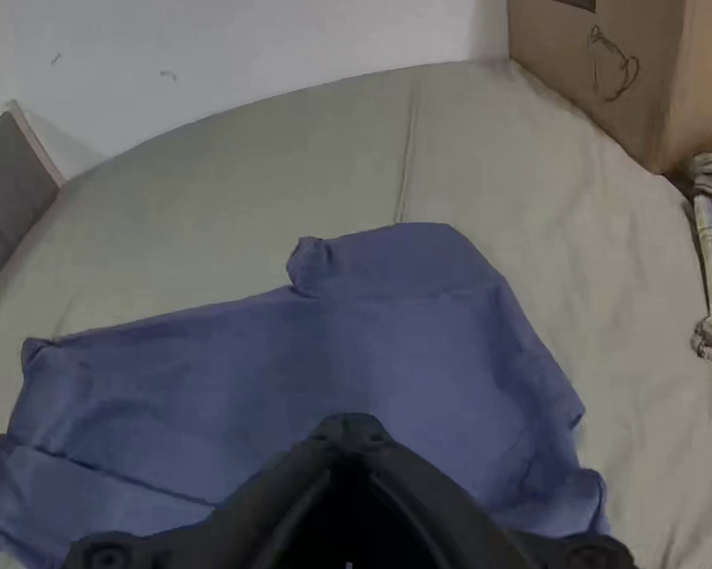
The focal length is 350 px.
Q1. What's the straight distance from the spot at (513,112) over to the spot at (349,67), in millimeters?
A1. About 475 millimeters.

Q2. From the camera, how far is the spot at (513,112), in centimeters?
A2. About 53.0 centimeters.

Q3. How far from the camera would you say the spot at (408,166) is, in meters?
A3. About 0.465 meters.

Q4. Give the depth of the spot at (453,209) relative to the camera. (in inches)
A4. About 15.4 inches.

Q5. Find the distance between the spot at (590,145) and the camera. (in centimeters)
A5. About 43.1 centimeters.

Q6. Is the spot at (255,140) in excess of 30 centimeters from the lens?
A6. Yes.

